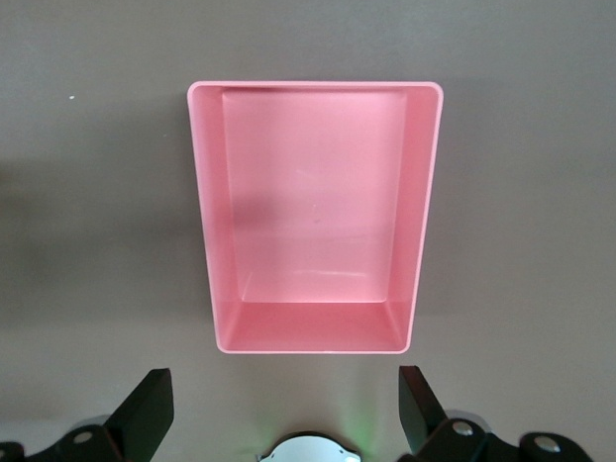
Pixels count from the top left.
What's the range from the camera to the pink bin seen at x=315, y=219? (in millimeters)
515 mm

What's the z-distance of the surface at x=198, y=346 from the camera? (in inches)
23.7 in

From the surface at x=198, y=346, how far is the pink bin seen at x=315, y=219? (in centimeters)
28.3 cm

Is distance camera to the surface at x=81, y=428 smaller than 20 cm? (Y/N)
Y

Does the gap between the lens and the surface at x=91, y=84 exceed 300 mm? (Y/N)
Y

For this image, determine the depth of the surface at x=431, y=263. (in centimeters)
53.9 cm

